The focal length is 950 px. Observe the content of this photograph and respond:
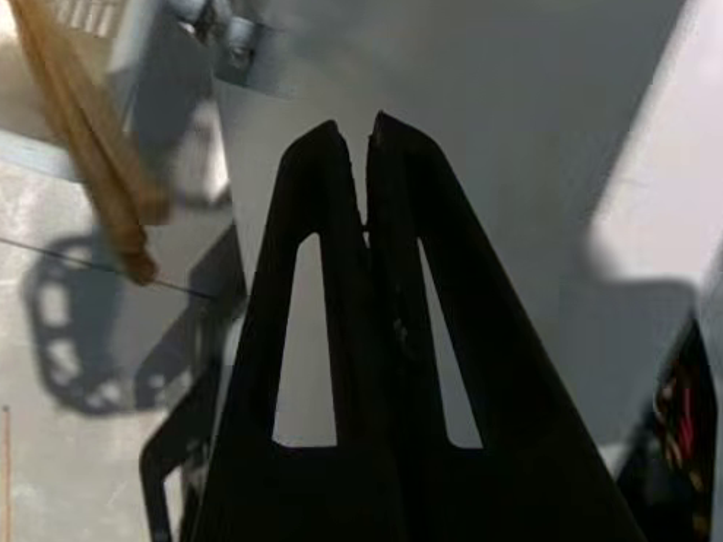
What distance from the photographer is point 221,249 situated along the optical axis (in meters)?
0.939

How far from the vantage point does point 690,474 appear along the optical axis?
84.3 centimetres

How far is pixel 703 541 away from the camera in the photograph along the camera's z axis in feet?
2.784

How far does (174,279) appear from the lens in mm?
946

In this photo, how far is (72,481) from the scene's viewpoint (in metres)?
1.013

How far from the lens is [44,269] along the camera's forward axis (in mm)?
914

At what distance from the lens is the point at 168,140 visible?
87.4cm
